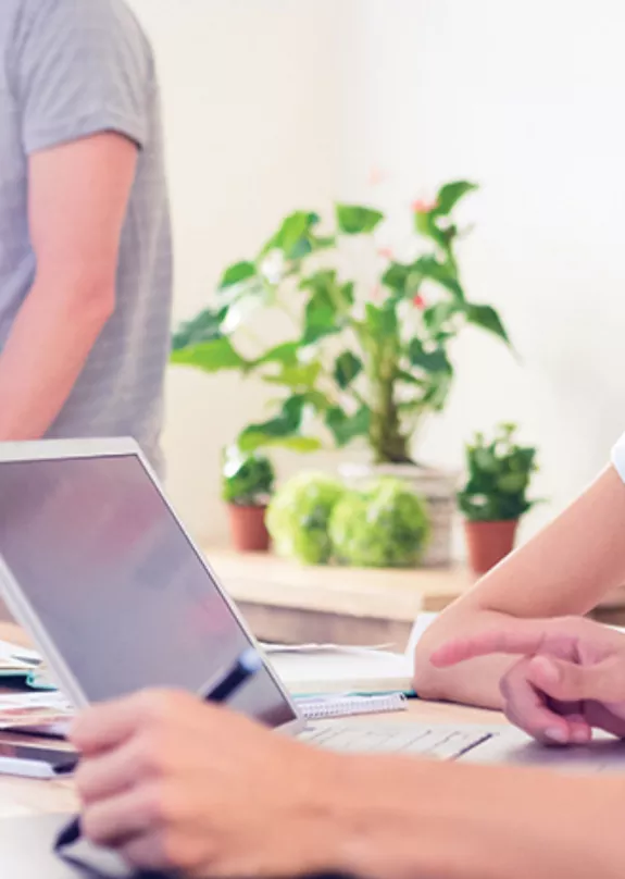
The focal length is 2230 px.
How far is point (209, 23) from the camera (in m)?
3.997
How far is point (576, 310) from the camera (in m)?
3.549
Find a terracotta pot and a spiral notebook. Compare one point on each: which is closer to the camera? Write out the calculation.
Terracotta pot: at (489, 543), depth: about 335.6 cm
Spiral notebook: at (350, 705), depth: about 211.2 cm
Compare the depths: 211.2 < 335.6
Closer: spiral notebook
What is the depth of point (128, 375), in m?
2.617
